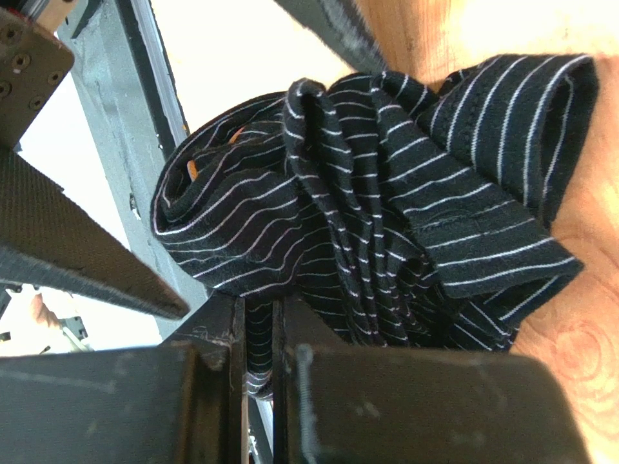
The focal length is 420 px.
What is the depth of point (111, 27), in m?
0.253
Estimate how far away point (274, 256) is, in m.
0.110
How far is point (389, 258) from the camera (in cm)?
10.6
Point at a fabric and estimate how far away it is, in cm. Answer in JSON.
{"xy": [372, 203], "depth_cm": 10.3}
